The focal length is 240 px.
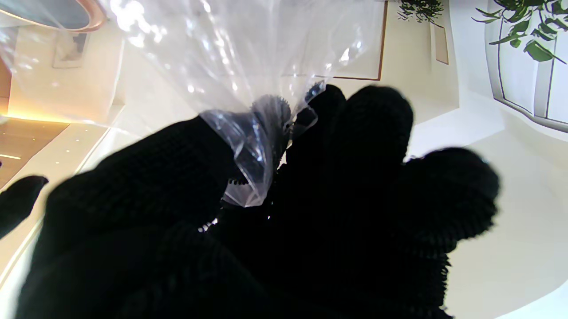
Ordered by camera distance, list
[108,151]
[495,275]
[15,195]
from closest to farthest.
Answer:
1. [15,195]
2. [495,275]
3. [108,151]

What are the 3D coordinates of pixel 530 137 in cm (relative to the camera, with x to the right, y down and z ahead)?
(35.8, -3.9, 33.6)

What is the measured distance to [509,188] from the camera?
312 millimetres

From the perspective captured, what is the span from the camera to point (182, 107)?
45.9 centimetres

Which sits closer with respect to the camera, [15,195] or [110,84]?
[15,195]

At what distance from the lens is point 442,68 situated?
34.2 cm

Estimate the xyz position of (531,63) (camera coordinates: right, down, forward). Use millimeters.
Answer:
(383, -154, 357)

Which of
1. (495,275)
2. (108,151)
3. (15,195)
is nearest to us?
(15,195)

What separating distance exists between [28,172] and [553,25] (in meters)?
1.02

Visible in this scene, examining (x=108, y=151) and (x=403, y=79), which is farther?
(x=108, y=151)

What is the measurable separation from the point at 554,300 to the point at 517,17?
399mm

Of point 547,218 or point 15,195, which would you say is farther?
point 547,218

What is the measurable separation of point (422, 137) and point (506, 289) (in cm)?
20.8

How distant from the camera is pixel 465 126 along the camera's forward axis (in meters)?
0.32

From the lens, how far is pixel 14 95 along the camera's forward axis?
58.2 centimetres

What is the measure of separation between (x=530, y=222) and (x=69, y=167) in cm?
78.6

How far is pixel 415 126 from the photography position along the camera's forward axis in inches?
13.16

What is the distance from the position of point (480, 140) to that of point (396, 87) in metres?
0.13

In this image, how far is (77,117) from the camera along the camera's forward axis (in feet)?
1.74

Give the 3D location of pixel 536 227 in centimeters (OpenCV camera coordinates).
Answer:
(33.3, 8.0, 30.6)

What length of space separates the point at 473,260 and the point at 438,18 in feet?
1.14

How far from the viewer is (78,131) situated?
1.690ft

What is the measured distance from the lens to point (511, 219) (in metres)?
0.30
